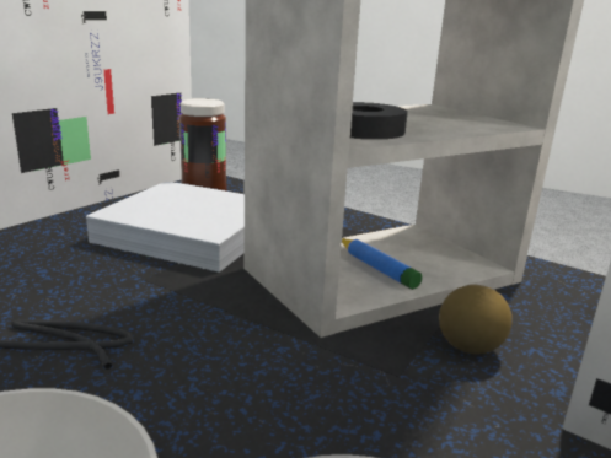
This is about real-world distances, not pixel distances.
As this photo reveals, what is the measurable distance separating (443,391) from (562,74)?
1.009ft

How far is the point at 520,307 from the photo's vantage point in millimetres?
555

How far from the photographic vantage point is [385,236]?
0.674 metres

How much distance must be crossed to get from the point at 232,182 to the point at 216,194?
0.173m

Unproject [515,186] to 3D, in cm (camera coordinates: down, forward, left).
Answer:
(-4.3, 58.0, -20.9)

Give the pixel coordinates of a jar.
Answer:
[203,144]

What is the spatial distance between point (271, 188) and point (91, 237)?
25.1cm

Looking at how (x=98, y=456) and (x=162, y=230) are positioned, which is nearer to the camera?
(x=98, y=456)

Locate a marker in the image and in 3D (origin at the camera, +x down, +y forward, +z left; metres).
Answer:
(384, 263), at (0.034, 0.566, -0.077)

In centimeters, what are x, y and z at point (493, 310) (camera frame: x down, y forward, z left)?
(6.3, 44.6, -14.5)

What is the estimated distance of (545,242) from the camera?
262.3 centimetres

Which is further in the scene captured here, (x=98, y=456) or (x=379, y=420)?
(x=379, y=420)

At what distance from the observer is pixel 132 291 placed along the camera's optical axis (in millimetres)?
544

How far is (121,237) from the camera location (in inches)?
24.66

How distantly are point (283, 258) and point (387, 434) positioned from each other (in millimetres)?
197

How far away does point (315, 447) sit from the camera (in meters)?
0.361

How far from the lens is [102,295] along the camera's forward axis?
0.534 metres

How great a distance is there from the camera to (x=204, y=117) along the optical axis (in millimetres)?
760

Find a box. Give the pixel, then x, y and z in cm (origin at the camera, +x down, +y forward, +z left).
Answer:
[175,225], at (-0.4, 62.1, 14.4)
